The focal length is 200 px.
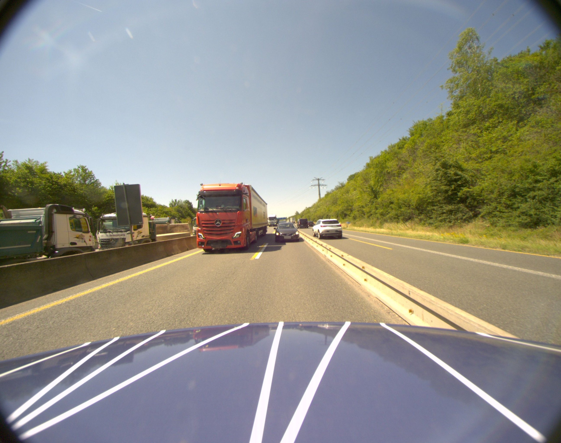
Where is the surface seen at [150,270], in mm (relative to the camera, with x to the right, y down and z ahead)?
(-4984, 1785, 7501)

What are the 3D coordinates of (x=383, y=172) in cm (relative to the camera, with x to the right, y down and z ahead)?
(1756, -886, 3380)

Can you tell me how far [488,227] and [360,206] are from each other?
19.9 m

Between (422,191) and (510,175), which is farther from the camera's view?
(422,191)

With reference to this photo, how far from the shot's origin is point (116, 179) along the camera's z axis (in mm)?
40999

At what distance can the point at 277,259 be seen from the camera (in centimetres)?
876

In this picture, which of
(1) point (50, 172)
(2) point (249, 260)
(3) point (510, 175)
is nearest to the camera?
(2) point (249, 260)

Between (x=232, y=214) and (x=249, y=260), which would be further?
(x=232, y=214)

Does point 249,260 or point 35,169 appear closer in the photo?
point 249,260

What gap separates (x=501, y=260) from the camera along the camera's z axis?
22.6ft

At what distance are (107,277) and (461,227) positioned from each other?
2000 cm

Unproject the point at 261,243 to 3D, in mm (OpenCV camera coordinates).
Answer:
(-1483, 1526, 14880)

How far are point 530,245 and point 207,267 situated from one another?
14.1m

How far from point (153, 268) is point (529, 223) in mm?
17889

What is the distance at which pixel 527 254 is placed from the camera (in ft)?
25.4

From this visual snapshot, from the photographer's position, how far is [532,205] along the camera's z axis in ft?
32.7

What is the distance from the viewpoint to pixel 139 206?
31.6 feet

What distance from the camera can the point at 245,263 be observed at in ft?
26.4

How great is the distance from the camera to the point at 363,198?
32.2 meters

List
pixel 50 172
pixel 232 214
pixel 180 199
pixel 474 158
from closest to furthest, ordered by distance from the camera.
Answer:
1. pixel 232 214
2. pixel 474 158
3. pixel 50 172
4. pixel 180 199

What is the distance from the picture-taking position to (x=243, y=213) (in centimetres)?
1033

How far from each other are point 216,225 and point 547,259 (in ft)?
43.3

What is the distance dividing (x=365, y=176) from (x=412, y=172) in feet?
46.9
